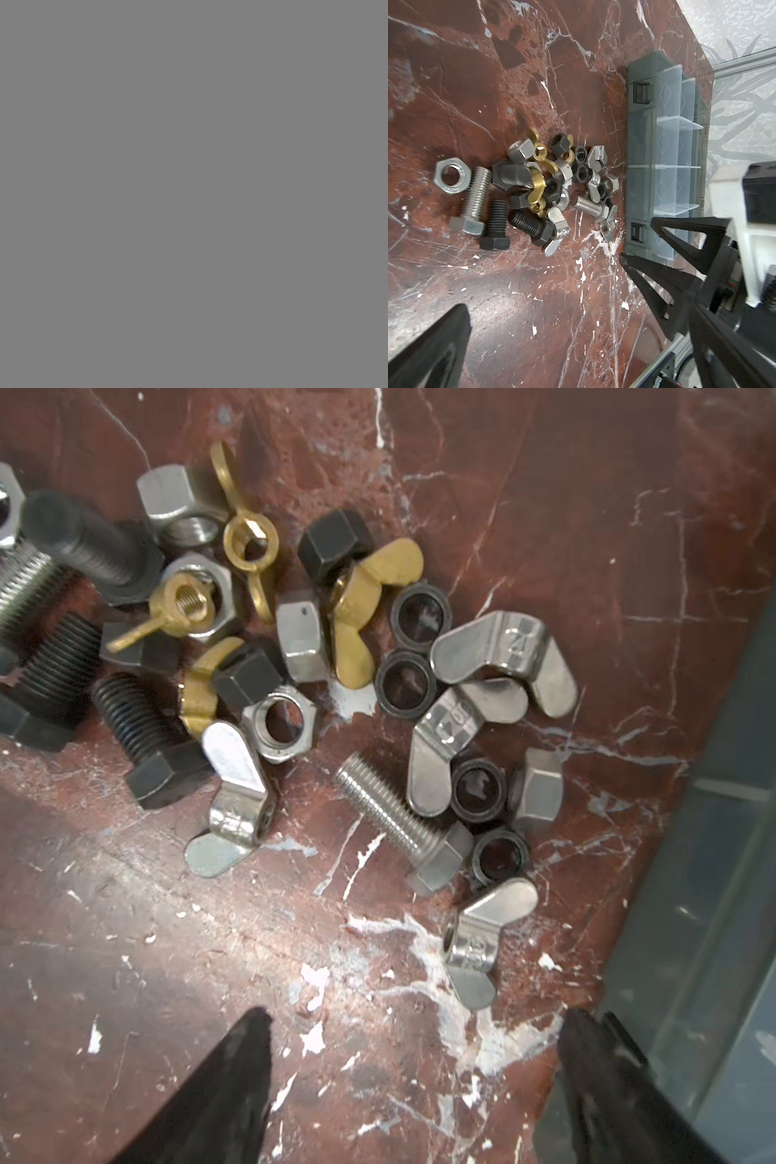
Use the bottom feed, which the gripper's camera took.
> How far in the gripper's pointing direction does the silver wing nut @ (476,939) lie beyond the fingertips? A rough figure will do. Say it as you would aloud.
Five centimetres.
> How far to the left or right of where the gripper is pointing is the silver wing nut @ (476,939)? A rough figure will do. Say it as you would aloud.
Right two centimetres.
